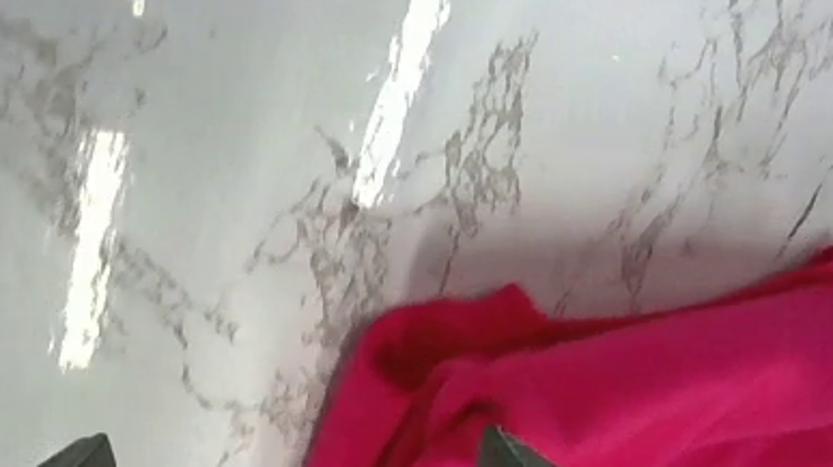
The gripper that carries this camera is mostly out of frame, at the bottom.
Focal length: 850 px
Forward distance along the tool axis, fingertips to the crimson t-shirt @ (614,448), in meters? 0.03 m
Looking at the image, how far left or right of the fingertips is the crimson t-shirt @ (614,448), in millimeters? right 81 mm
